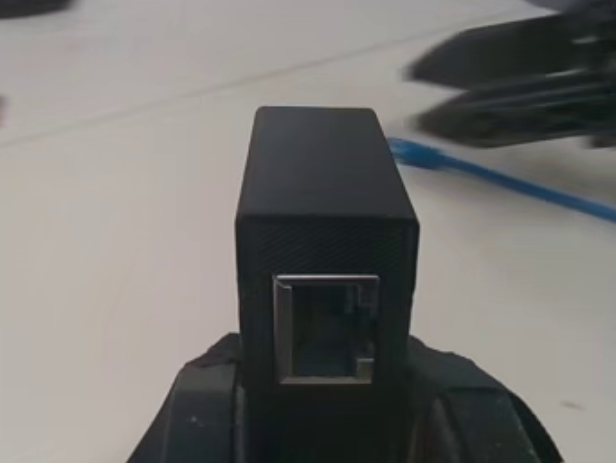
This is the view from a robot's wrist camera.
> For this image, determine the depth of the box at (323, 209). Round it.
8 centimetres
> Need to know the nearer one: pixel (388, 290) or pixel (481, 204).
pixel (388, 290)
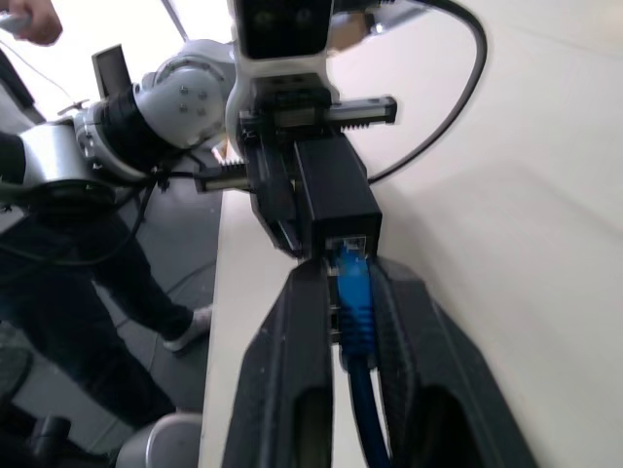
> For this image, determine the depth of pixel (355, 321). Round it.
9 centimetres
> Need to know the nearer one: pixel (332, 253) or pixel (102, 150).
pixel (332, 253)
